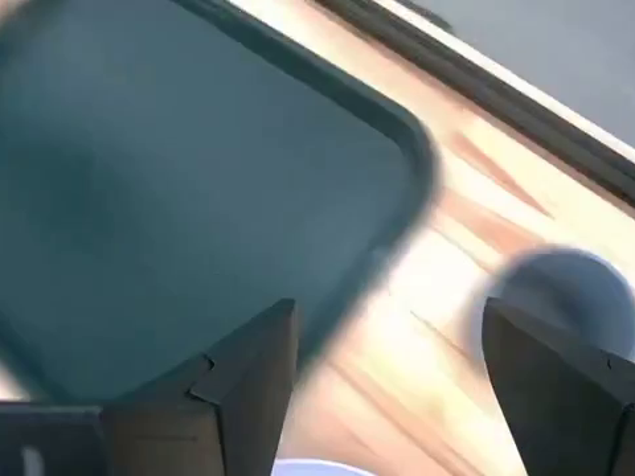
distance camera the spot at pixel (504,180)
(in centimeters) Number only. 33.4
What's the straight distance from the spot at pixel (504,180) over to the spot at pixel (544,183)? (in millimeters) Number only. 30
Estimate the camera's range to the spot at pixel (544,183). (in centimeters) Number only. 32.8
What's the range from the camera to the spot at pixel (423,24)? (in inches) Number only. 14.3
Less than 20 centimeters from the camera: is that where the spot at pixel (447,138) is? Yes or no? no
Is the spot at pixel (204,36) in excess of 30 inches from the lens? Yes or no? no
